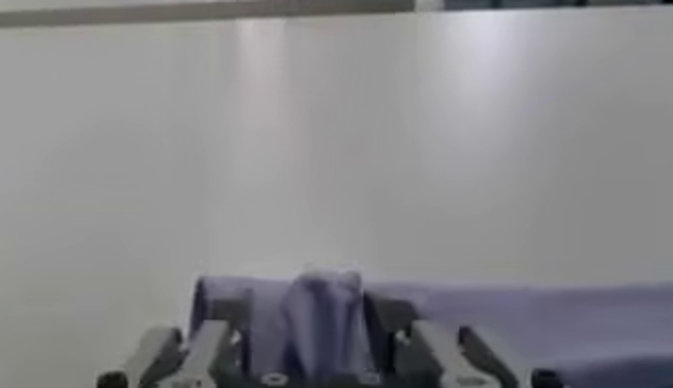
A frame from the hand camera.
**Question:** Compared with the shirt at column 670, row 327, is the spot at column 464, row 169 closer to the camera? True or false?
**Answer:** false

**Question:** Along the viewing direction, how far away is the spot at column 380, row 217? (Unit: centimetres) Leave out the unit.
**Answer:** 34.8

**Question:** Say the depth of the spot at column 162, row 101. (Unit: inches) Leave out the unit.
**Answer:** 17.6

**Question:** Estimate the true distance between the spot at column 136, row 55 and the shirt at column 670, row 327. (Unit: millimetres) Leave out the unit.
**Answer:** 406

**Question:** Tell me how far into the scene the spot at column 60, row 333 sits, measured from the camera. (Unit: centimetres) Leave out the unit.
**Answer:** 26.7

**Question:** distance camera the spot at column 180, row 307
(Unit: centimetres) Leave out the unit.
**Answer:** 28.4

